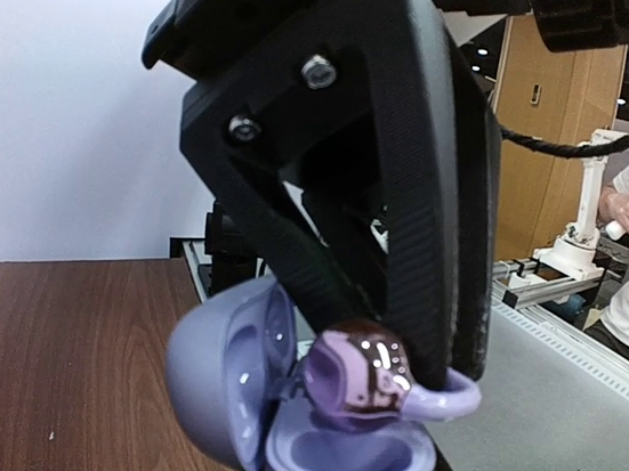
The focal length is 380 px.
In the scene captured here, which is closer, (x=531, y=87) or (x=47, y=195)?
(x=47, y=195)

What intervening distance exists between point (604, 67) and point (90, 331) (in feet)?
9.58

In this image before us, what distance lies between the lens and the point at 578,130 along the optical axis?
77.17 inches

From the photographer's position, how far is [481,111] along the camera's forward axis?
0.09 m

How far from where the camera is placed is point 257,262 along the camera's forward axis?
1.665 ft

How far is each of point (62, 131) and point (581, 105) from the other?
8.436 feet

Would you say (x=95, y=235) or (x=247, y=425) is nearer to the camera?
(x=247, y=425)

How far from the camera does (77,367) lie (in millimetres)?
343

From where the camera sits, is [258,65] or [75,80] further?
[75,80]

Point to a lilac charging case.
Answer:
(351, 459)

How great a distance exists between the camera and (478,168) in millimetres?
91

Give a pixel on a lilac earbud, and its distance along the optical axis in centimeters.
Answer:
[362, 373], 5.8 centimeters

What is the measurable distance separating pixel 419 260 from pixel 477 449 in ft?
1.17

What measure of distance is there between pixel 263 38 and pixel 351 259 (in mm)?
64

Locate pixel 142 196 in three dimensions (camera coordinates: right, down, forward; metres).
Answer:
(-0.297, -0.066, 0.616)

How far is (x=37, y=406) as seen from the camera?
276 mm

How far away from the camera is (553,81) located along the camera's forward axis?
2117 millimetres

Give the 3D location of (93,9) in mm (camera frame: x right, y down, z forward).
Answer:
(-361, -357, 474)

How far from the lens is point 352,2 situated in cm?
6.2
